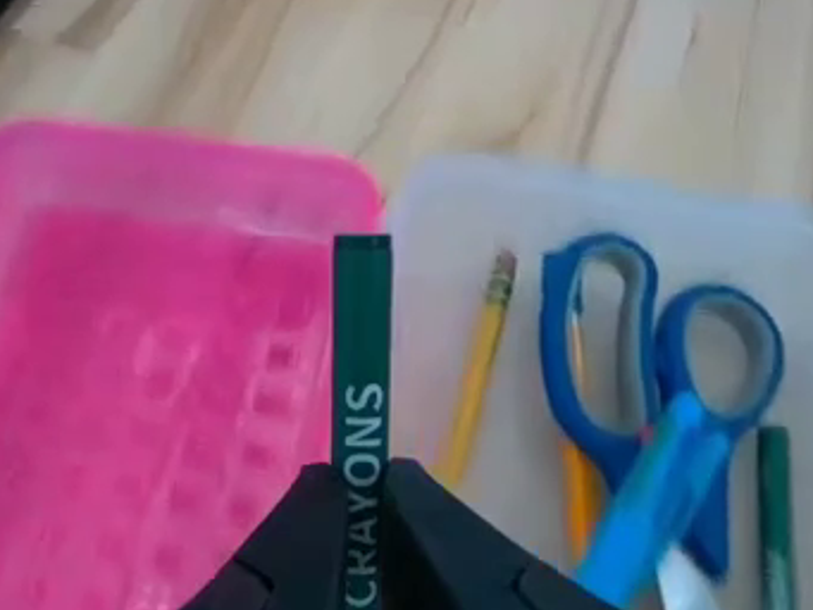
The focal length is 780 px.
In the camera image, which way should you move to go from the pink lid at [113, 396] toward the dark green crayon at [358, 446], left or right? Right.
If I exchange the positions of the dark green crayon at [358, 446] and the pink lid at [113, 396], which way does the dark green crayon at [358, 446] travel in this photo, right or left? Left.
